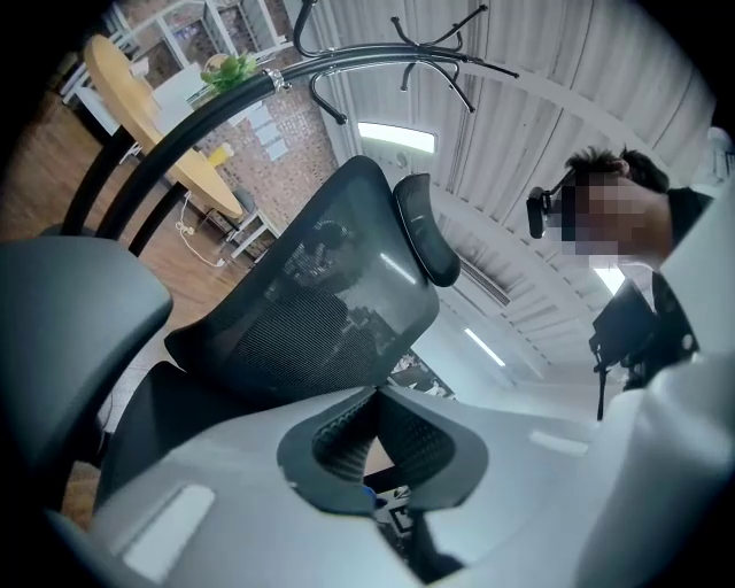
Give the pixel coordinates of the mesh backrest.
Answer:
(311, 310)

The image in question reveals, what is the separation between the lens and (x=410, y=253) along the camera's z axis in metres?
0.424

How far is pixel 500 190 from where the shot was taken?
1413 mm

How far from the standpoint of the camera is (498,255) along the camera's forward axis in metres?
2.030

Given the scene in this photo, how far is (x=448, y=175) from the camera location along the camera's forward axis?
178.5 cm

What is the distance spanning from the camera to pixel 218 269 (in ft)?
4.585

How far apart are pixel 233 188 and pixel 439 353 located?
4.874m

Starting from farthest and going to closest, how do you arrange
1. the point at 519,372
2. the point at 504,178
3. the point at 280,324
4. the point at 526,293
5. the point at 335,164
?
1. the point at 519,372
2. the point at 335,164
3. the point at 526,293
4. the point at 504,178
5. the point at 280,324

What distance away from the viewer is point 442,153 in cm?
160.1

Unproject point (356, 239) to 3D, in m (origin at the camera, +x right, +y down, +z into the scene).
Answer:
(-0.029, -0.108, 0.310)

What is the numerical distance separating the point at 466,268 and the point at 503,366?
2548mm

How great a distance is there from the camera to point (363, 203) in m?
0.301

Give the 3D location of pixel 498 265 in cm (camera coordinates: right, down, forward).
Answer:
(181.9, -45.5, 214.5)

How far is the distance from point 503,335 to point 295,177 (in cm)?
444.4

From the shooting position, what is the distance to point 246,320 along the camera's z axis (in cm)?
21.3

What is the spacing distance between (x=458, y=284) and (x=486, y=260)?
2.061 ft

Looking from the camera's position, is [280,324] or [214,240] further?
[214,240]

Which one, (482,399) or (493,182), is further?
(482,399)
